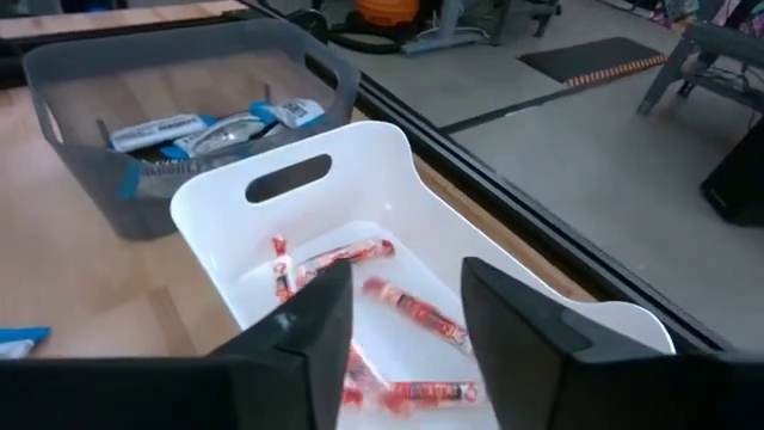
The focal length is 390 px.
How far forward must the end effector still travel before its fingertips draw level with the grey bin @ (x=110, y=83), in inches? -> The grey bin @ (x=110, y=83) is 9.3 in ahead.
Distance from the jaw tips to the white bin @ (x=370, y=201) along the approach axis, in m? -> Around 0.158 m to go.
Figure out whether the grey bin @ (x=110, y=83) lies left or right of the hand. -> From what I can see, left.
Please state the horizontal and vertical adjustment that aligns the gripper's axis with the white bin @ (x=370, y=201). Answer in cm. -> Move 1.7 cm to the left and 3.1 cm down.
